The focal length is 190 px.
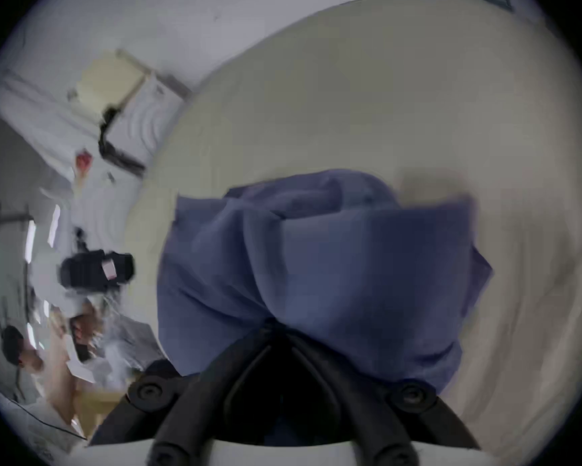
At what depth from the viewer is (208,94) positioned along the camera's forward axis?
0.540 metres

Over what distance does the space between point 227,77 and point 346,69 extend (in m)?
0.516

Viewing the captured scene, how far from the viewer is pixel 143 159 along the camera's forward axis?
2.842ft

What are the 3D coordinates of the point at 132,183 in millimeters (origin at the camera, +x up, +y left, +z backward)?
(292, 925, -837)

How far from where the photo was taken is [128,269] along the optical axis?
0.521ft

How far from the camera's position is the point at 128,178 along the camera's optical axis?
0.812m

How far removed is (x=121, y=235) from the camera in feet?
2.648

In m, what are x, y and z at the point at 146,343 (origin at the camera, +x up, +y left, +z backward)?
(-0.546, 0.702, -0.648)

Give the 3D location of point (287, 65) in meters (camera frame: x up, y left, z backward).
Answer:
(0.297, 0.004, -0.253)

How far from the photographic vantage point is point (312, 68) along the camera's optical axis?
0.209m

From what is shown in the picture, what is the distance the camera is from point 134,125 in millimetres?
770

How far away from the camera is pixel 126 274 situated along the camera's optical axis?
155 millimetres

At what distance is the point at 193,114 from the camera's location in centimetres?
53.3

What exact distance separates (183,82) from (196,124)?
1.098 metres
